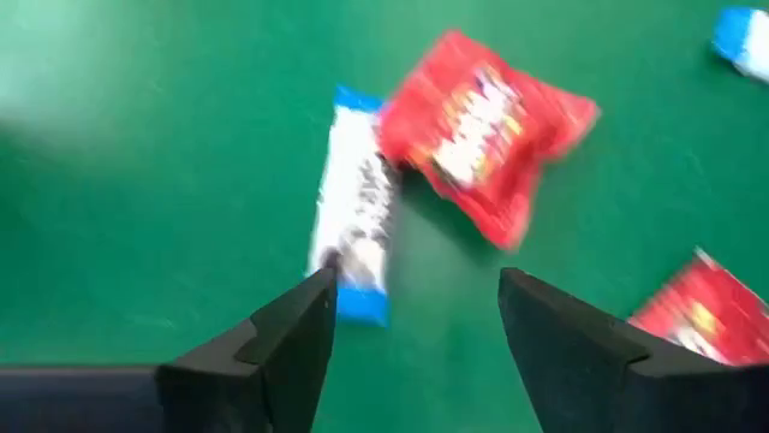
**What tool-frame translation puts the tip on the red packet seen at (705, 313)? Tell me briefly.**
The fingertips need to go 11.1 cm to the right, 2.8 cm down and 2.9 cm forward.

